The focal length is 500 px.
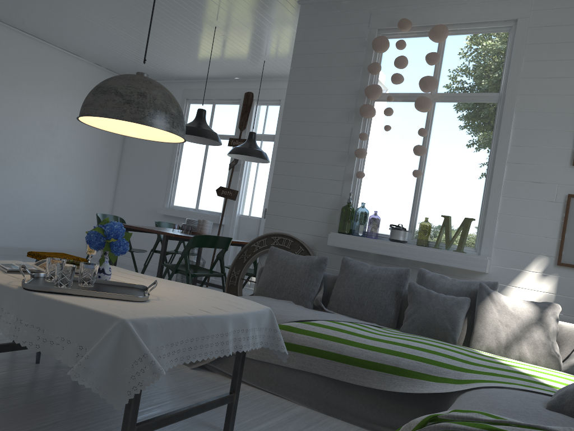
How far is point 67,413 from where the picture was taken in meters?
2.69

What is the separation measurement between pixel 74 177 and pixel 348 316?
6.99 meters

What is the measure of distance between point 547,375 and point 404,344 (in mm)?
869

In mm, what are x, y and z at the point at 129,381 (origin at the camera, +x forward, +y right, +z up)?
(2068, -657, -652)

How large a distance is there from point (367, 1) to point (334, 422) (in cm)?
404

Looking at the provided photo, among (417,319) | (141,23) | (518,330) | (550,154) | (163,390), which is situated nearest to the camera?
(163,390)

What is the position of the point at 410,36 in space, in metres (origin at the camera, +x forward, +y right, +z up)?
(4.87, 1.21, 1.84)

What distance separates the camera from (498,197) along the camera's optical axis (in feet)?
14.0

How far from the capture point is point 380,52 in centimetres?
487

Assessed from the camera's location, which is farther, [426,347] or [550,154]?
[550,154]

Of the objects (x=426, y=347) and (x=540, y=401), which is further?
(x=426, y=347)

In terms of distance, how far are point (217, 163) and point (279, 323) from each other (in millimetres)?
5688

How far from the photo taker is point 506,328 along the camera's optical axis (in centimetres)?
354

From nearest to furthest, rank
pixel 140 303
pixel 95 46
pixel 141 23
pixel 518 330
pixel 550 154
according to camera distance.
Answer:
1. pixel 140 303
2. pixel 518 330
3. pixel 550 154
4. pixel 141 23
5. pixel 95 46

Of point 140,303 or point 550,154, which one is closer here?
point 140,303

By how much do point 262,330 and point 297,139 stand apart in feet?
9.53

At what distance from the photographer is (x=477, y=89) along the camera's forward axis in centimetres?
452

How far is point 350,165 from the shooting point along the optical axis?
196 inches

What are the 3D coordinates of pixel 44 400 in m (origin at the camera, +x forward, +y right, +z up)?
(2.81, -1.37, -0.99)

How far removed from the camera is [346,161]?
16.5ft

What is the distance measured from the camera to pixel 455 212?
178 inches

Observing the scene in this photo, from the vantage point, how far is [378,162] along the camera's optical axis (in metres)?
4.93

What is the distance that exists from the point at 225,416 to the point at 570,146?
133 inches
